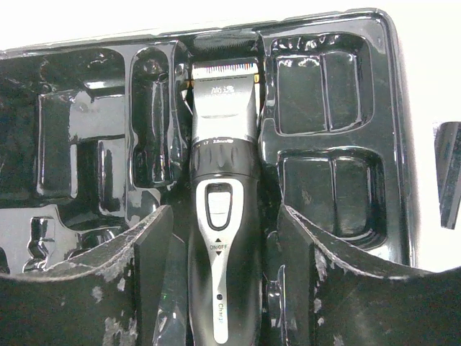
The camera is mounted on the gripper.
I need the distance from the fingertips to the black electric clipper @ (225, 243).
1.6 cm.
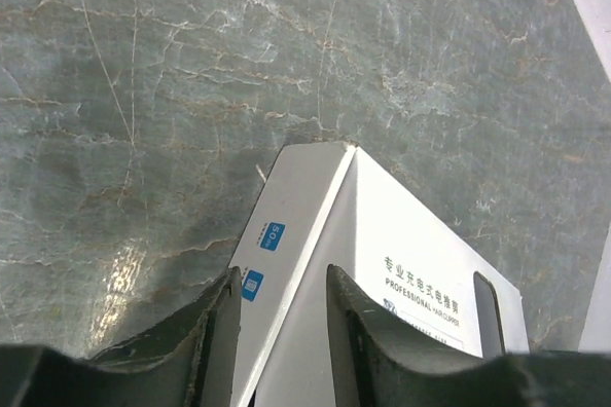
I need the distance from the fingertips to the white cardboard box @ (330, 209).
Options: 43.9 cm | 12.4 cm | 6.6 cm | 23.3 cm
6.6 cm
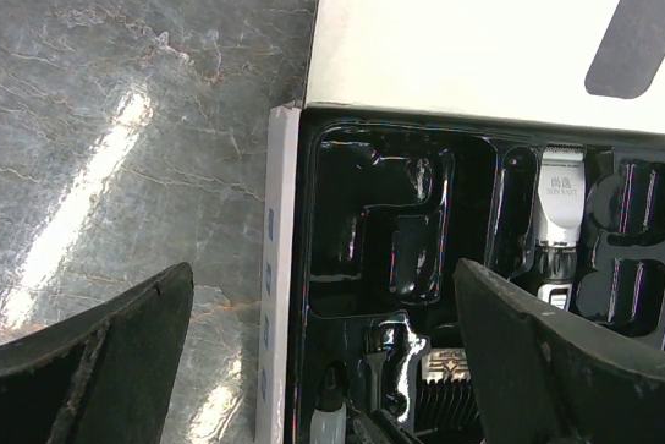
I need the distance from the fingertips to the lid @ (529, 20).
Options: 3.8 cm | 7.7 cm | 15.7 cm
15.7 cm
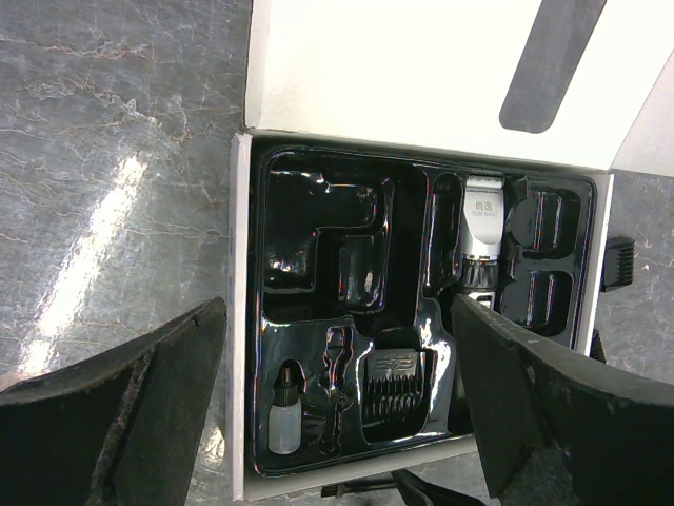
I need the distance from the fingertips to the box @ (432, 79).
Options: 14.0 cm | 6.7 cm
14.0 cm
